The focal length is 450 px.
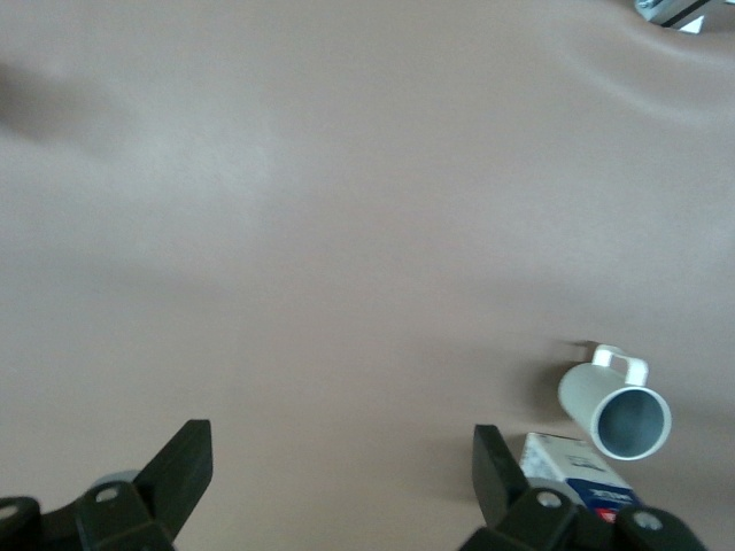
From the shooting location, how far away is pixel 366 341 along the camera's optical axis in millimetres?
562

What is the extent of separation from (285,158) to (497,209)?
10.35 inches

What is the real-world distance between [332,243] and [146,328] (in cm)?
26.1

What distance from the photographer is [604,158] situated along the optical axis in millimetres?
530

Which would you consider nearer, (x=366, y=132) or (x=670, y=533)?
(x=670, y=533)

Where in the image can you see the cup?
(614, 406)

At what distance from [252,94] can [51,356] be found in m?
0.421

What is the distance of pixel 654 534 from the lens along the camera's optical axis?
0.091 m

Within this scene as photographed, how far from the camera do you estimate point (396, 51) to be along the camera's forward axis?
51.5cm

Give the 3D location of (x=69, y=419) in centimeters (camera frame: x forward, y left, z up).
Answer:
(58.1, 39.7, -18.3)

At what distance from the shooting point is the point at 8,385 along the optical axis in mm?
575

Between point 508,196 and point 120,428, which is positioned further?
point 120,428

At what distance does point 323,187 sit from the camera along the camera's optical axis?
537 mm

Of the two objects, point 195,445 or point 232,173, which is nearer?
point 195,445

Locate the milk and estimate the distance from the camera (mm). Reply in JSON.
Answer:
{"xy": [580, 471], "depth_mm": 492}

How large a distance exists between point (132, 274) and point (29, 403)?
226 millimetres

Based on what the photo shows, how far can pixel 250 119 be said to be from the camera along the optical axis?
0.527 meters

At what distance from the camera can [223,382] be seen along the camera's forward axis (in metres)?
0.571

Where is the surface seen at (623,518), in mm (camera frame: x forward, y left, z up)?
(97, -55, -52)
